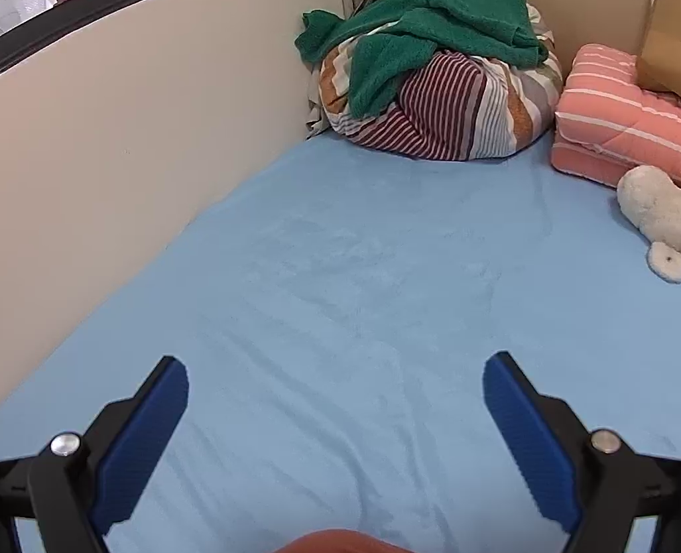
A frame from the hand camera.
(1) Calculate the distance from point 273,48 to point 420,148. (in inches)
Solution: 17
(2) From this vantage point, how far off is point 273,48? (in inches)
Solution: 34
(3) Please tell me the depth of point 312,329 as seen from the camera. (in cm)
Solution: 59
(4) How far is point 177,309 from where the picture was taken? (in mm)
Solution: 671
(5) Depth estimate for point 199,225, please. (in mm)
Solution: 838
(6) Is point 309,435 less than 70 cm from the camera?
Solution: yes
